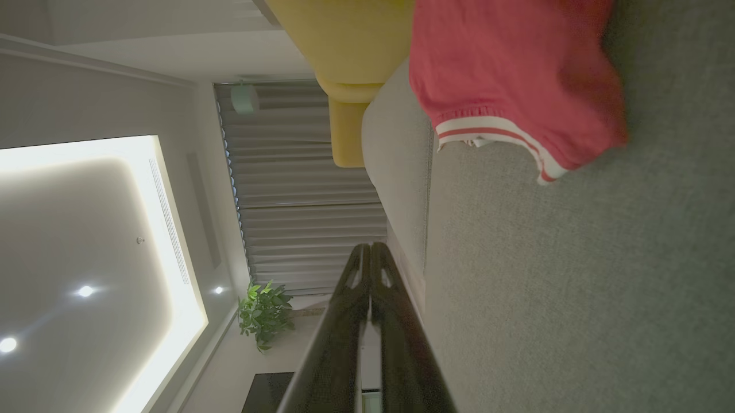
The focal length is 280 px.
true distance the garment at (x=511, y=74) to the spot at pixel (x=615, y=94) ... 4.8cm
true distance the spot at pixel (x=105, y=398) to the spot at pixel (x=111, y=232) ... 131.9cm
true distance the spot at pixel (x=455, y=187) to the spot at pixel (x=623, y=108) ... 18.3cm
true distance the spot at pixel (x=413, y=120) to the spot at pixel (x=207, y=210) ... 371.8cm
